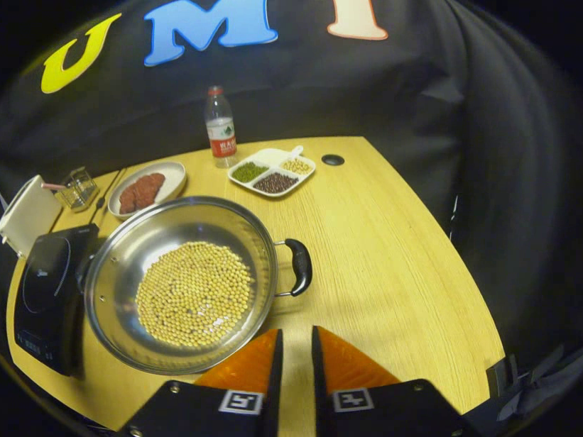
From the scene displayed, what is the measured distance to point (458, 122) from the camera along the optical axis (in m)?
0.48

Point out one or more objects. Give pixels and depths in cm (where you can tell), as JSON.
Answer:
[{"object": "water bottle", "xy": [221, 128]}, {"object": "small wire basket", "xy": [79, 188]}, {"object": "steel pot", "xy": [121, 262], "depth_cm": 27.3}, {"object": "black induction cooktop", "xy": [47, 283]}, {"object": "white toaster", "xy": [28, 216]}]

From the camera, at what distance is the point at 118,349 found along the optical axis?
155 mm

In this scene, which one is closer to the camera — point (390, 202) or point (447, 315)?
point (447, 315)

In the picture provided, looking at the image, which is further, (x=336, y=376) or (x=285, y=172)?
(x=285, y=172)

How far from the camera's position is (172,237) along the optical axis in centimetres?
32.5

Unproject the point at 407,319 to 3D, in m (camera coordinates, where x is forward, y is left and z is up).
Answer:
(0.243, -0.154, -0.147)

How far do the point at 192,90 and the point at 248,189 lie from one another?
0.36 m

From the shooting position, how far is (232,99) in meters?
0.51

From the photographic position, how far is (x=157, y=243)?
0.32 m

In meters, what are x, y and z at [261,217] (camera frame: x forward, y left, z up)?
(0.400, 0.053, 0.003)

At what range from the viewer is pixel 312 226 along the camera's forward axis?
14.83 inches

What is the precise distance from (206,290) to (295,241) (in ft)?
0.46

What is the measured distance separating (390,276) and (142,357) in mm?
347

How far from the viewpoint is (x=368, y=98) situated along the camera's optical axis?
1.743 ft

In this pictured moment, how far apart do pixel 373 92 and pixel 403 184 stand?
0.32 m

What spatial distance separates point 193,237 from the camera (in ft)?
1.08

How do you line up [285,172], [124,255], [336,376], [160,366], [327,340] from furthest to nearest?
[285,172] > [124,255] > [160,366] > [327,340] > [336,376]
